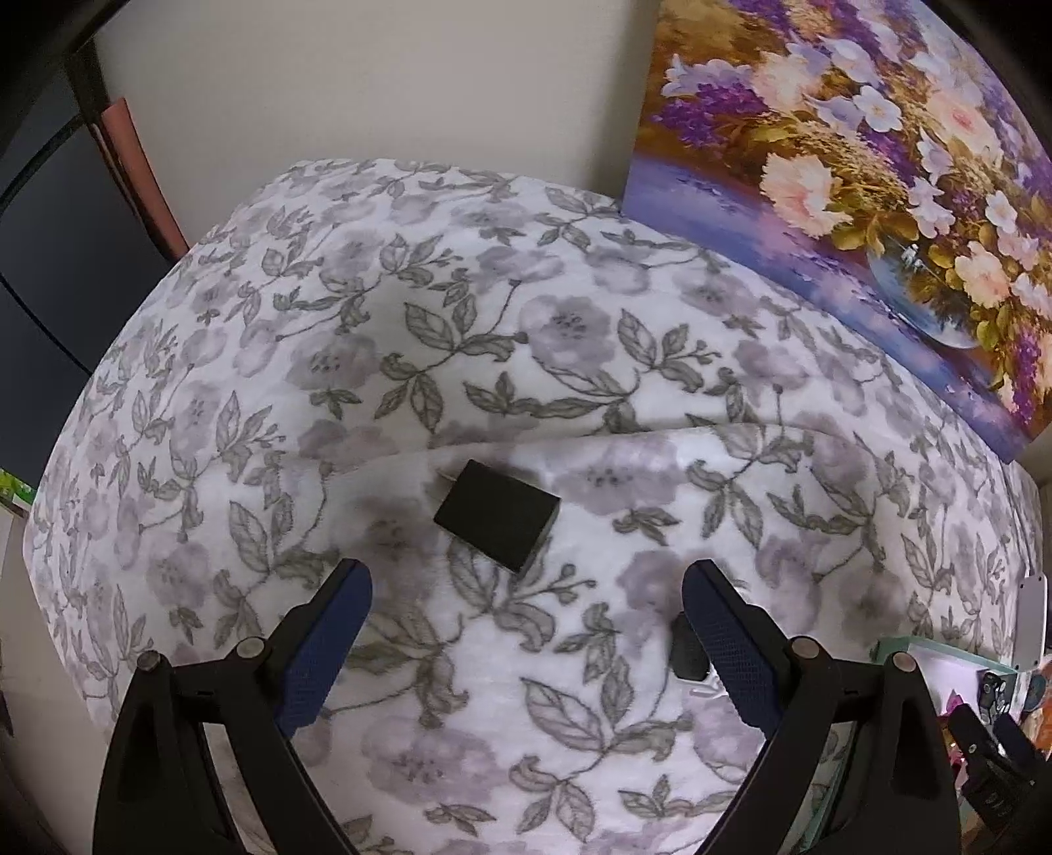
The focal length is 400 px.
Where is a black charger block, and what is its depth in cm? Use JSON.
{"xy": [498, 523], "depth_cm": 18.9}
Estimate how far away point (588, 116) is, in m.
0.306
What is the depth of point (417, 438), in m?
0.237
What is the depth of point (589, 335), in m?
0.269
